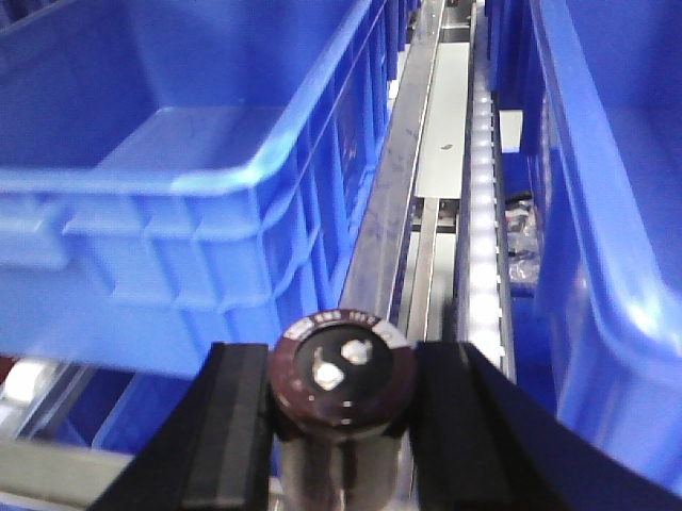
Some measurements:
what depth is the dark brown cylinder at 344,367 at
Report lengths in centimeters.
About 9.7 cm.
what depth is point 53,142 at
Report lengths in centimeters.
About 51.3 cm.
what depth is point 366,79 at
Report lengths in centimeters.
About 46.2 cm.
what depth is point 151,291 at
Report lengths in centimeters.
About 29.2 cm.
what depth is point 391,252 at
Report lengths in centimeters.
About 42.7 cm.
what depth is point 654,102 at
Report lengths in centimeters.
About 55.6 cm.
